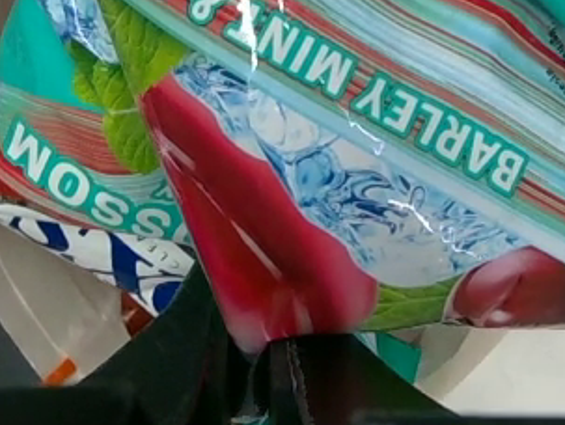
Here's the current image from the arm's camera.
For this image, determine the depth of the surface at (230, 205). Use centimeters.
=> 9.5 cm.
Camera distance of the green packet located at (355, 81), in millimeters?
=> 91 mm.
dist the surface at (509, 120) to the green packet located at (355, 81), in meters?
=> 0.020 m.
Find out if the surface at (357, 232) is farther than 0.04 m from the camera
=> Yes.
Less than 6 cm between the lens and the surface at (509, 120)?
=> No.
